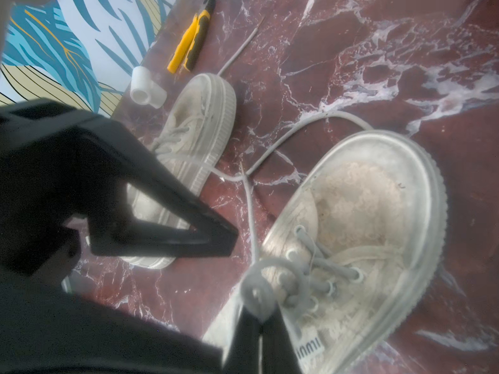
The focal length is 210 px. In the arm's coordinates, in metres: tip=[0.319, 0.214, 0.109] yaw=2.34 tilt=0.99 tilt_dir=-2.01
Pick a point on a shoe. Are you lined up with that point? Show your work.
Shoe: pixel (359, 226)
Where the gripper would land if it went straight down: (287, 306)
Offset right in the picture ≈ 0.043 m
Offset up in the picture ≈ 0.045 m
Picture right, in the arm's axes = (cos(yaw), sin(yaw)) = (cos(2.34), sin(2.34)) = (-0.696, 0.718)
Picture up, in the arm's axes = (-sin(yaw), cos(yaw)) = (-0.718, -0.696)
Move = offset right × picture right + offset up × picture up = 0.043 × (-0.696, 0.718) + 0.045 × (-0.718, -0.696) = (-0.062, 0.000) m
Target = tip + move = (0.319, 0.214) + (-0.062, 0.000) = (0.257, 0.214) m
Length of the move = √((-0.062)² + 0.000²) = 0.062 m
Lined up (within 0.02 m)? 0.062 ≥ 0.02, so no
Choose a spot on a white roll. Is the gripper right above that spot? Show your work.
White roll: pixel (148, 93)
Where the gripper would land if it went straight down: (287, 306)
Offset right in the picture ≈ -0.262 m
Offset up in the picture ≈ 0.313 m
Picture right, in the arm's axes = (cos(yaw), sin(yaw)) = (cos(2.34), sin(2.34)) = (-0.696, 0.718)
Picture up, in the arm's axes = (-sin(yaw), cos(yaw)) = (-0.718, -0.696)
Move = offset right × picture right + offset up × picture up = -0.262 × (-0.696, 0.718) + 0.313 × (-0.718, -0.696) = (-0.042, -0.406) m
Target = tip + move = (0.319, 0.214) + (-0.042, -0.406) = (0.277, -0.192) m
Length of the move = √((-0.042)² + (-0.406)²) = 0.408 m
Lined up (within 0.02 m)? 0.408 ≥ 0.02, so no
